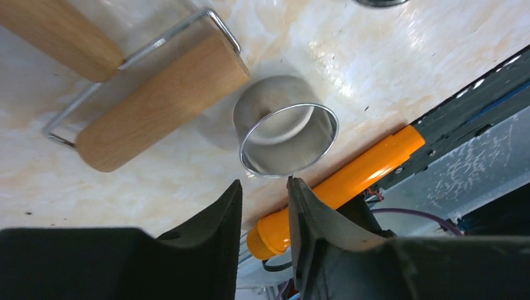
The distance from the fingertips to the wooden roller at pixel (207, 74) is 67 mm.
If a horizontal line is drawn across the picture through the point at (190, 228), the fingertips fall above it.
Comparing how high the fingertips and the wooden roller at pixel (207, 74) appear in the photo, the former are lower.
